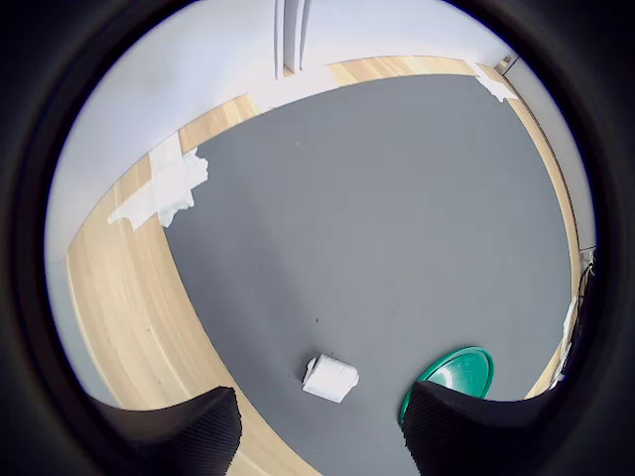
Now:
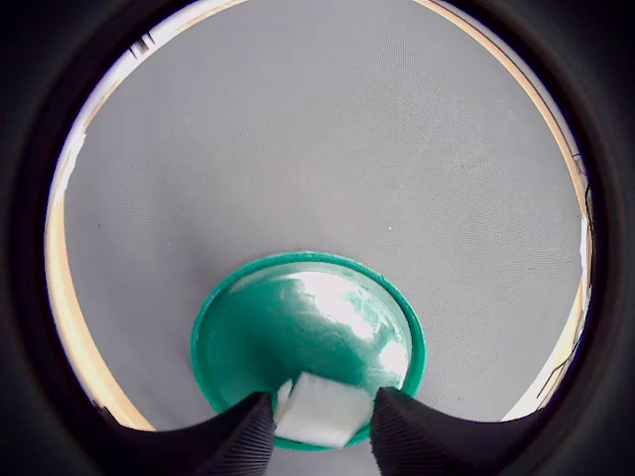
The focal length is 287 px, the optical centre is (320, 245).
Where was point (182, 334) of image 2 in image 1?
[399, 391]
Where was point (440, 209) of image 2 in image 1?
[510, 322]
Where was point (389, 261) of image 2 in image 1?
[491, 346]
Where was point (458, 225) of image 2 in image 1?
[514, 328]
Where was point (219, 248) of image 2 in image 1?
[437, 345]
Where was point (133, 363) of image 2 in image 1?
[333, 419]
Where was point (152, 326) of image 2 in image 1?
[376, 391]
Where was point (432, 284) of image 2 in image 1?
[500, 354]
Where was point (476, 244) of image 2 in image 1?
[517, 335]
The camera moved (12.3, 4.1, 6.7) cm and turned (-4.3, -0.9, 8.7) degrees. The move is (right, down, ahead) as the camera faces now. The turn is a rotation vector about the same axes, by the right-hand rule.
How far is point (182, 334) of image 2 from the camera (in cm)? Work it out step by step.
Match in image 1: (399, 391)
Lens distortion: too large to triangulate
Estimated depth: about 9.2 cm
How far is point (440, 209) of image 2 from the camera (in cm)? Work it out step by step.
Match in image 1: (510, 322)
Lens distortion: too large to triangulate
Estimated depth: about 9.7 cm
